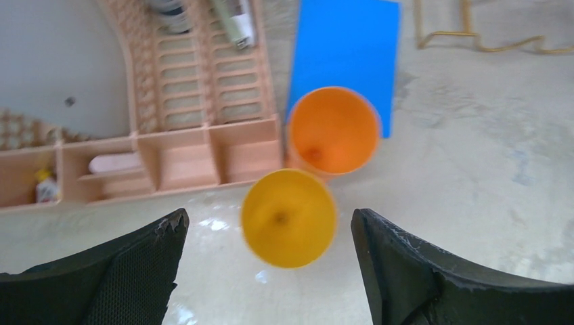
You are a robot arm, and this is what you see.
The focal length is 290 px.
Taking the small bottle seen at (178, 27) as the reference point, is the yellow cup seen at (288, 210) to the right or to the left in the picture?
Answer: Right
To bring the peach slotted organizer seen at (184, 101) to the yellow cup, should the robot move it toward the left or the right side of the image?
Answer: Right
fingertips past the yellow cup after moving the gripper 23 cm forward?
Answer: Yes
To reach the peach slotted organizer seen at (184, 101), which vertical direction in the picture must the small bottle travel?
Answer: Down
